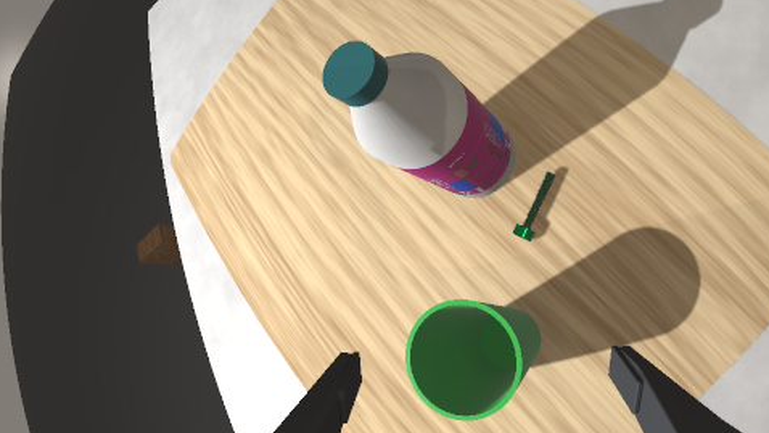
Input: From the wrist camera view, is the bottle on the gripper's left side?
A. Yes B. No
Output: A
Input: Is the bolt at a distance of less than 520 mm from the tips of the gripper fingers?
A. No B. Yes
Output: B
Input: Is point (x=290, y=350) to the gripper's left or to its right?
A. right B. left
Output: B
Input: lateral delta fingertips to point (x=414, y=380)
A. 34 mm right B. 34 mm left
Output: B
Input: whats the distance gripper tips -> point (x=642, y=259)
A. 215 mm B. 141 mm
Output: A
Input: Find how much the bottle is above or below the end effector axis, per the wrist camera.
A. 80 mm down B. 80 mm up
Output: B
